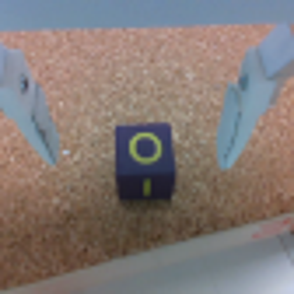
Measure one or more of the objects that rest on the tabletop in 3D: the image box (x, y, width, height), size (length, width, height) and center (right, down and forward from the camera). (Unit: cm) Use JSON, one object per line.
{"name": "dark purple cube", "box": [116, 122, 59, 78], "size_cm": [3.7, 3.3, 3.5], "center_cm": [-0.1, 1.1, 22.8]}

